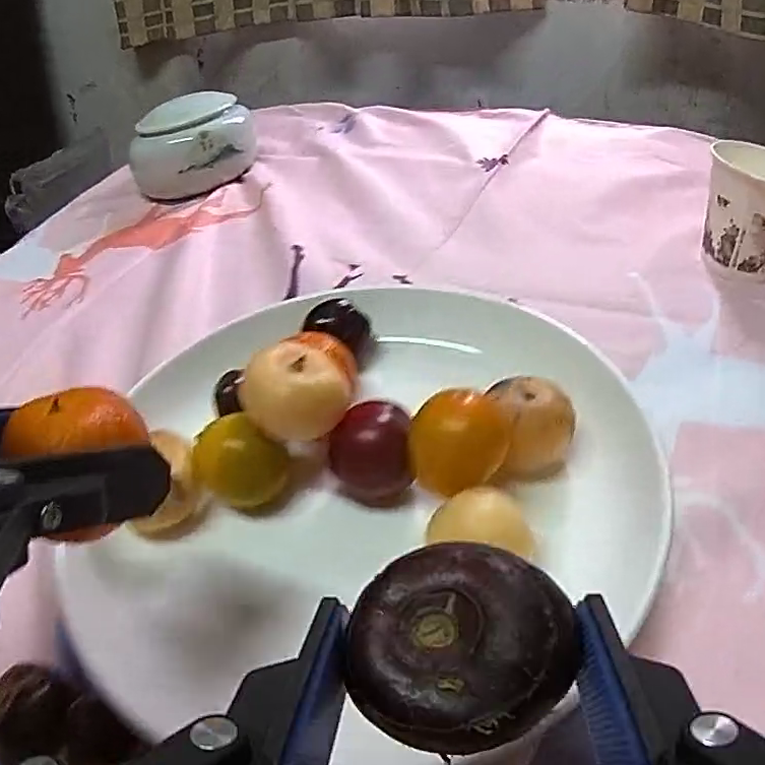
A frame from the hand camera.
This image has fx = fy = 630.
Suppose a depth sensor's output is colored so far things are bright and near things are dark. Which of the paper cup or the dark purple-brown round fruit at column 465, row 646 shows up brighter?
the paper cup
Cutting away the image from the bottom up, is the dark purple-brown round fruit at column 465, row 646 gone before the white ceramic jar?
yes
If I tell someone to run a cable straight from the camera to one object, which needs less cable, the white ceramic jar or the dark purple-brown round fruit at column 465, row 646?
the dark purple-brown round fruit
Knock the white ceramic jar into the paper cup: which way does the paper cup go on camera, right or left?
right
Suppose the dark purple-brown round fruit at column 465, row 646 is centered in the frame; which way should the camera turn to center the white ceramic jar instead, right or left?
left
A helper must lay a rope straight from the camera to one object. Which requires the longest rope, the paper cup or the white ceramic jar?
the white ceramic jar
